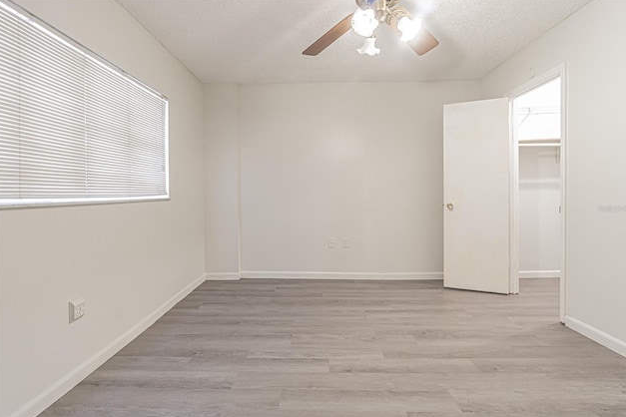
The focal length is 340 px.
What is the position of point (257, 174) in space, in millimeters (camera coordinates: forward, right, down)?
(4359, -713, -440)

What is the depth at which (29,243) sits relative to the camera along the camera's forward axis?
1.63 m

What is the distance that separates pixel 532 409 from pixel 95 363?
245 centimetres

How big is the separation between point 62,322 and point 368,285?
2997mm

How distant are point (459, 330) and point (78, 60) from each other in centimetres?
317

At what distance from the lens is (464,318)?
9.54 feet

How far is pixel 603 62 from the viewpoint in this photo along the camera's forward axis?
2358 millimetres

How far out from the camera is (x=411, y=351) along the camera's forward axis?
7.53 ft

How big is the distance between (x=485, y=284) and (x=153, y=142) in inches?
144

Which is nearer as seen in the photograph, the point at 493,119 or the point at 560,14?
the point at 560,14

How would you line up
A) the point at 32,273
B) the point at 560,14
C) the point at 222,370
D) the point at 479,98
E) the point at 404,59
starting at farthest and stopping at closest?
the point at 479,98, the point at 404,59, the point at 560,14, the point at 222,370, the point at 32,273

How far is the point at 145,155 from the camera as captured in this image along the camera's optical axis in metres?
2.89

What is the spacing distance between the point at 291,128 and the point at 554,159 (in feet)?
10.9

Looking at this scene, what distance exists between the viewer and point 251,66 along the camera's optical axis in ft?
12.1

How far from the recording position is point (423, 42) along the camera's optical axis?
238 centimetres

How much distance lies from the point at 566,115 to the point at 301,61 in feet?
7.99

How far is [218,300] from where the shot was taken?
3.46 m

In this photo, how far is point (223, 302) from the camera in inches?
133

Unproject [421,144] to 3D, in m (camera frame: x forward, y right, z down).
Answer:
(4.25, 1.36, -0.80)

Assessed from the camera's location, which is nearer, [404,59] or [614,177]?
[614,177]

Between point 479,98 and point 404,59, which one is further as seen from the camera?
point 479,98

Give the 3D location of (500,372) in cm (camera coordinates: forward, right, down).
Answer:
(202, 111, 98)

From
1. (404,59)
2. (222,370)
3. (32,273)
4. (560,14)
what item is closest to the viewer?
(32,273)
